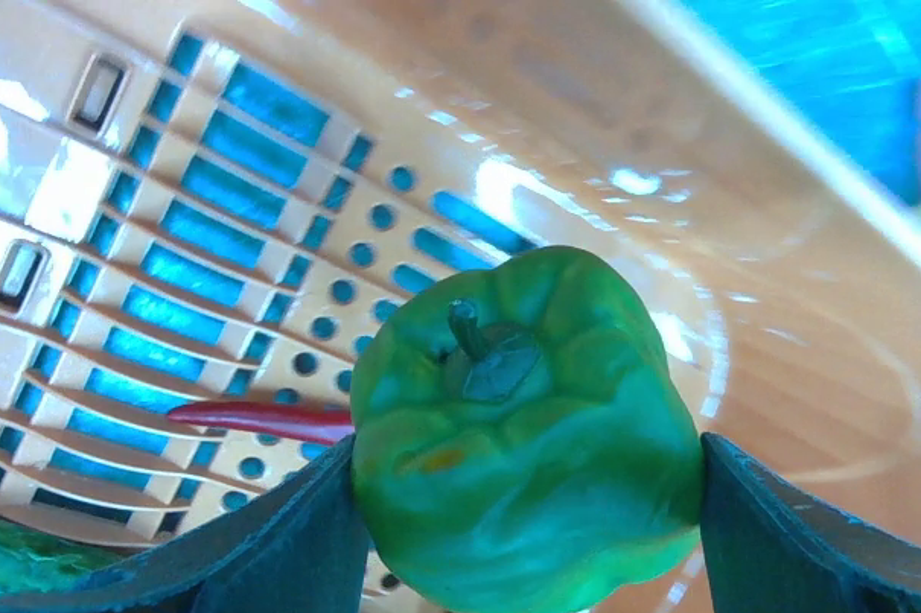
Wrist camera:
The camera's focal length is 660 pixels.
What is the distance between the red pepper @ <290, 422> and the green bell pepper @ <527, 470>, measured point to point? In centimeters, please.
They're about 15.9cm apart.
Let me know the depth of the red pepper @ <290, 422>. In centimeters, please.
I'd say 24.2cm.
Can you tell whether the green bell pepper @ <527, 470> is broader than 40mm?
yes
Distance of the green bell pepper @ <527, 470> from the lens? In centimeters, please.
Approximately 11.3cm.
